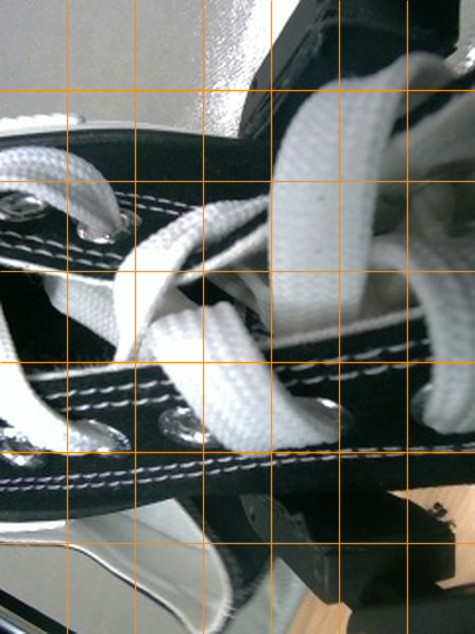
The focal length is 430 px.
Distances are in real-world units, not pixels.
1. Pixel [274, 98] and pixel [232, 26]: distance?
12.5 in
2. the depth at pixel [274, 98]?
3.2 in
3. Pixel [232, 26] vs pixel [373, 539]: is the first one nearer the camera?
No
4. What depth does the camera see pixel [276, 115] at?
3.2 in
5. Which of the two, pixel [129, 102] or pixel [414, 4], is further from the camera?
Pixel [129, 102]
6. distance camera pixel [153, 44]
14.2 in
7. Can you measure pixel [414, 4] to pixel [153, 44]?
13.7 in
